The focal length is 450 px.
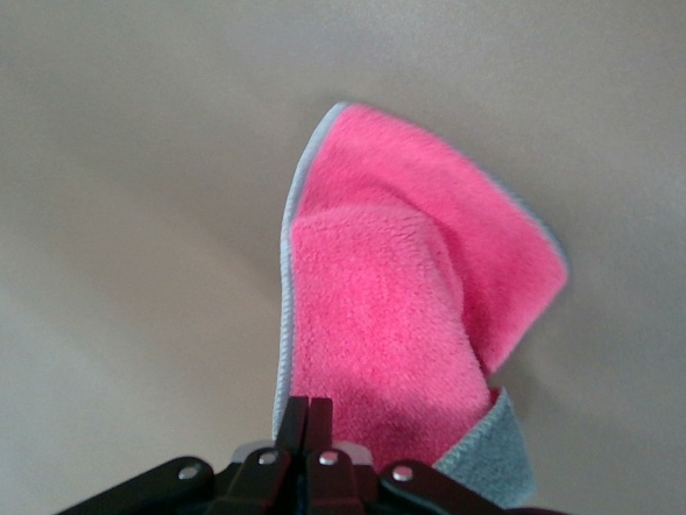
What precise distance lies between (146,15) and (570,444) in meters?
0.315

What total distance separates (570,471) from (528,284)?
0.368 ft

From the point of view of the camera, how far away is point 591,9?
0.176 metres

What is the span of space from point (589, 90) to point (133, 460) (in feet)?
1.265

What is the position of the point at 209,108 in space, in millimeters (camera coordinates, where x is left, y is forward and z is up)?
(71, 237, 78)

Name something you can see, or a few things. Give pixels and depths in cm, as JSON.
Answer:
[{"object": "towel", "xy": [393, 317], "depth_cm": 18.1}]

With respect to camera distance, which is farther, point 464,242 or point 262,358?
point 262,358

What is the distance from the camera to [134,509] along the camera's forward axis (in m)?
0.095

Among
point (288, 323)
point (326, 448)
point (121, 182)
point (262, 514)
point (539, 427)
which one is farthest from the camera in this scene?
point (121, 182)

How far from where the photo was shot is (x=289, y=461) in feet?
0.388

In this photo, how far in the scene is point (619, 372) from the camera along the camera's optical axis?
21.5cm

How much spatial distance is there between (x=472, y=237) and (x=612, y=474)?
5.87 inches

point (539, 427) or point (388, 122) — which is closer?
point (388, 122)

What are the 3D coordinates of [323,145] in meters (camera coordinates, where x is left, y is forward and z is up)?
(0.009, 0.208, 0.052)

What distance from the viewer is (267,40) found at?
0.714 ft

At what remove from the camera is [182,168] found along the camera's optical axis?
253 millimetres

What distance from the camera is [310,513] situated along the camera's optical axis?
0.090m

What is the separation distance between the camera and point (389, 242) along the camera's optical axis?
7.44 inches
